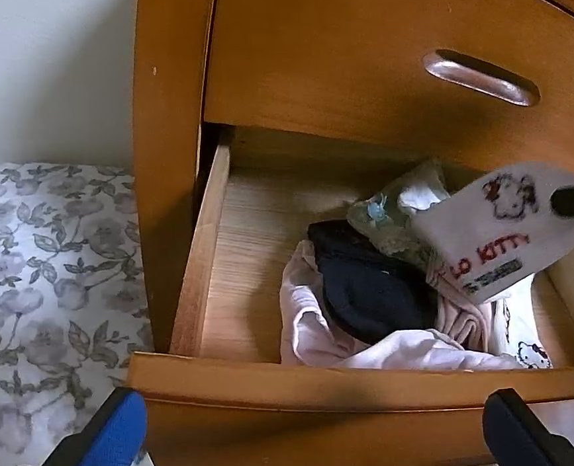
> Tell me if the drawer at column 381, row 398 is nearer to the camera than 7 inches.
yes
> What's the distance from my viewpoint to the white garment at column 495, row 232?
9.1 inches
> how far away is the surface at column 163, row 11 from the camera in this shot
8.5 inches
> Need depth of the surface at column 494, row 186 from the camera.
9.1 inches
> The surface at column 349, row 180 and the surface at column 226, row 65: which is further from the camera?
the surface at column 349, row 180
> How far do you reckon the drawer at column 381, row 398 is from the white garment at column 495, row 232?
5.9 inches
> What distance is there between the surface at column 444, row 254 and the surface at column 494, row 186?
2.3 inches
